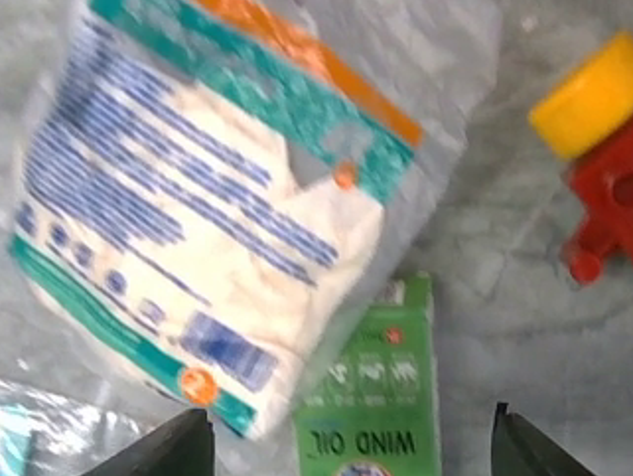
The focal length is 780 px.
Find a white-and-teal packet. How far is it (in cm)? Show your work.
Position in the image: (208, 198)
Edge pixels: (70, 32), (419, 228)
Size in pixels = sqrt((419 - 70)**2 + (228 - 32)**2) = 400 px
Real size ~ 9.2 cm
Depth = focal length * real size / size in pixels = 780 * 9.2 / 400 = 17.9 cm
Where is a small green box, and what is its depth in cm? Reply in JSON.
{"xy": [367, 425], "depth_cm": 18.6}
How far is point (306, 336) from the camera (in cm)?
17.9
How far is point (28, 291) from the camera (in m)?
0.205
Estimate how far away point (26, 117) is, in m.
0.186
